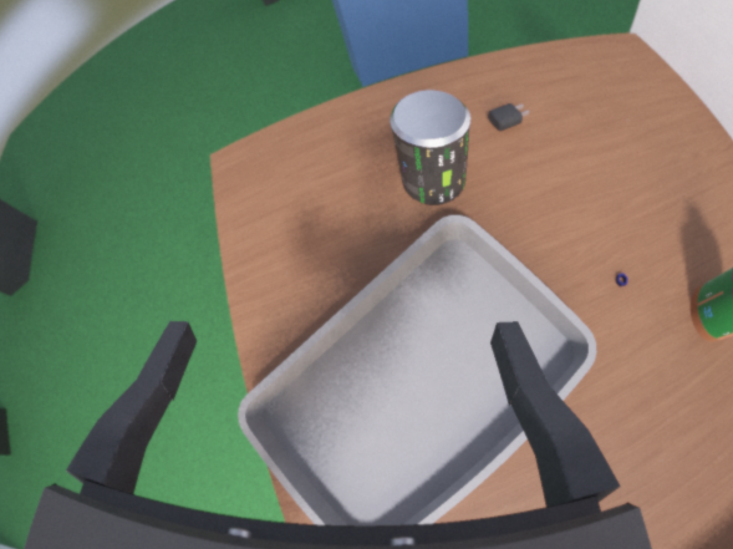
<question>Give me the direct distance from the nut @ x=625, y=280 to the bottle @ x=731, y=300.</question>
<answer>About 12.4 cm</answer>
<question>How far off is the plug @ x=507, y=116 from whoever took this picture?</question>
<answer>About 39.4 cm</answer>
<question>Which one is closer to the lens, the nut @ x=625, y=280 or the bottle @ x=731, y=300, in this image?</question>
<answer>The bottle</answer>
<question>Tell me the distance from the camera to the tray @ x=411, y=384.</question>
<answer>About 33.1 cm</answer>
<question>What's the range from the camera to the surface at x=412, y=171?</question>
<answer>About 34.1 cm</answer>
